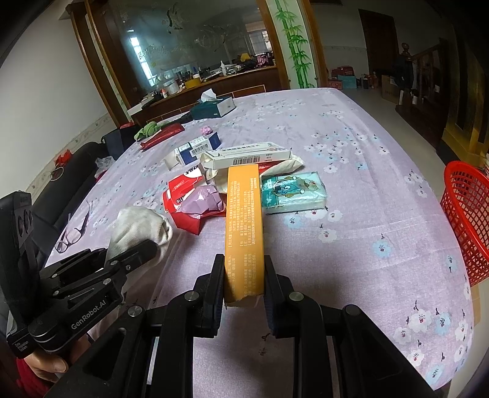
toward the cardboard at (260,152), the camera-relative depth direction for the orange box at (243,261): farther
the depth move for the small pink crumple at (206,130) to reach the orange box at (243,261), relative to the camera, is closer
Considering only the image's vertical axis, the way the cardboard at (260,152) lies from the orange box at (243,261) is up.
